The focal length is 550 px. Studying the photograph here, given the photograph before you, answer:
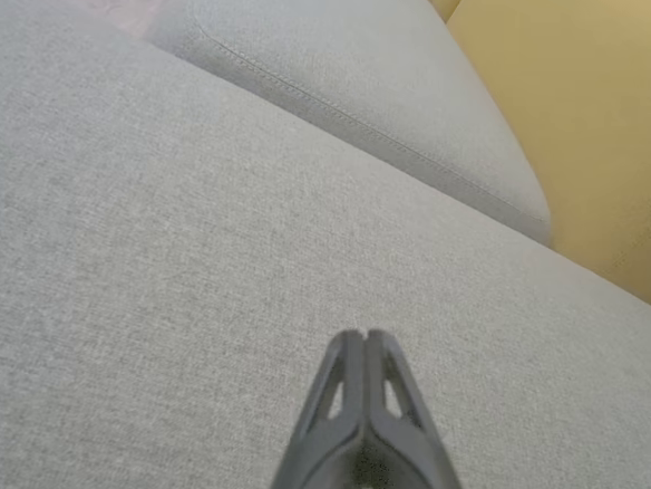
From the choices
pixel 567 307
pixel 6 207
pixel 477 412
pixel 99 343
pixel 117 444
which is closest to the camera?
pixel 117 444

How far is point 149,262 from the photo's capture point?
0.23 metres

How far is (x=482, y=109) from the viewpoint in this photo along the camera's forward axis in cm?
86.1

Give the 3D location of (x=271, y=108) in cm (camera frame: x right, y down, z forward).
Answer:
(-4.1, -10.4, 43.9)

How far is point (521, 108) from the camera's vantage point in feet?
3.38

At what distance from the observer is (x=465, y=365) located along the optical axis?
0.28 m

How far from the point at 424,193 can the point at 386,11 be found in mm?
598

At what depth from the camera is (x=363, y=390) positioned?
0.08 m

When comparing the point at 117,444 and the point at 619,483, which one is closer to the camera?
the point at 117,444

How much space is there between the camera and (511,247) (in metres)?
0.45

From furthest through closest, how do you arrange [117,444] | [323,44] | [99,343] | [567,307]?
1. [323,44]
2. [567,307]
3. [99,343]
4. [117,444]

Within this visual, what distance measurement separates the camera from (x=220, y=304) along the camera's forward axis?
0.758ft

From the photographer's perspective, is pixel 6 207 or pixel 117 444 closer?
pixel 117 444

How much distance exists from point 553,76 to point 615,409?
0.80 m

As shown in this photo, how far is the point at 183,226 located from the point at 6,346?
0.318ft

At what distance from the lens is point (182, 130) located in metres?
0.32

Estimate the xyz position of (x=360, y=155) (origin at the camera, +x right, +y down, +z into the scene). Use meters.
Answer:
(0.029, -0.072, 0.454)

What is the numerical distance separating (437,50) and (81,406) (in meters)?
0.94

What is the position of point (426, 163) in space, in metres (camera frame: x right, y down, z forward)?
(0.120, -0.095, 0.653)

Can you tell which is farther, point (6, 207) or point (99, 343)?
point (6, 207)

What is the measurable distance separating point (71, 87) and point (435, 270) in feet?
0.74

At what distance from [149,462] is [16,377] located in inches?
1.91

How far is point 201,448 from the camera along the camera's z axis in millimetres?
181
